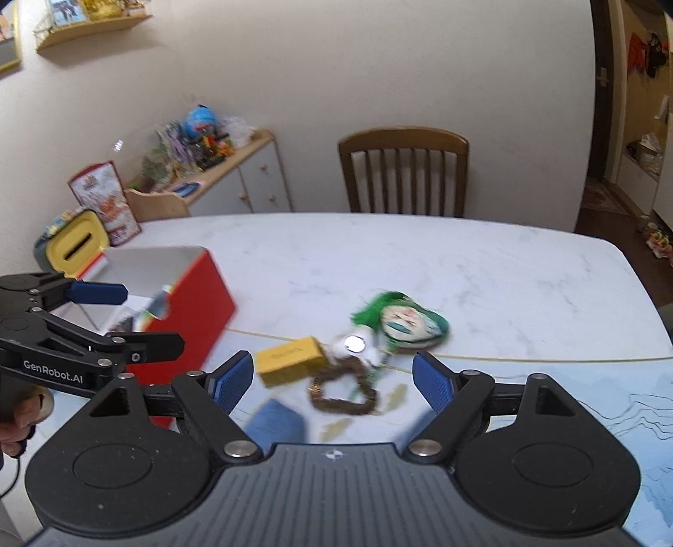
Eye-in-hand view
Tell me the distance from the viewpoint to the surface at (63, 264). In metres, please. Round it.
approximately 0.53 m
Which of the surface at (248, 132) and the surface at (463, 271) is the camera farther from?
the surface at (248, 132)
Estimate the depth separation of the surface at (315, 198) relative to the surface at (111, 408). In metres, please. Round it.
approximately 1.19 m
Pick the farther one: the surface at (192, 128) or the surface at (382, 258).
the surface at (192, 128)
